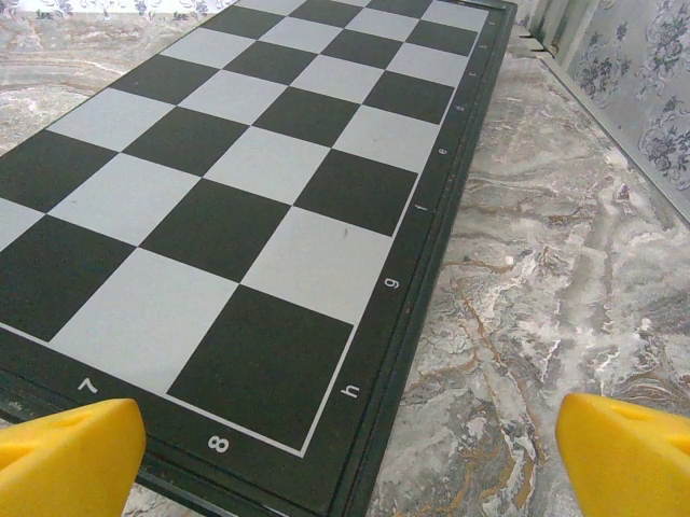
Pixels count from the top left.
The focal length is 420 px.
How far from the spot at pixel <79, 148> is the spot at pixel <662, 155>?
[A] 746 mm
[B] 399 mm
[C] 2609 mm
[D] 1395 mm
Answer:
B
Let me know the depth of the spot at pixel <318, 261>.
[A] 157 mm
[B] 254 mm
Answer:
A
Which is closer to the camera if you compare the spot at pixel <330, 263> and the spot at pixel <662, 155>?
[A] the spot at pixel <662, 155>
[B] the spot at pixel <330, 263>
Answer:
B
Of the spot at pixel <565, 229> and the spot at pixel <311, 323>, which has the smaller depth?
[A] the spot at pixel <565, 229>
[B] the spot at pixel <311, 323>
Answer:
B
Give an estimate of the distance between the spot at pixel <152, 186> and the spot at pixel <330, 263>.
[A] 322 mm
[B] 165 mm
[C] 85 mm
[D] 44 mm
Answer:
C
How far is the spot at pixel <565, 229> to the spot at pixel <318, 261>?
[A] 143 mm
[B] 92 mm
[C] 347 mm
[D] 223 mm
Answer:
A
depth from camera for the spot at pixel <79, 148>
[A] 416 mm
[B] 190 mm
[C] 87 mm
[D] 912 mm
Answer:
B
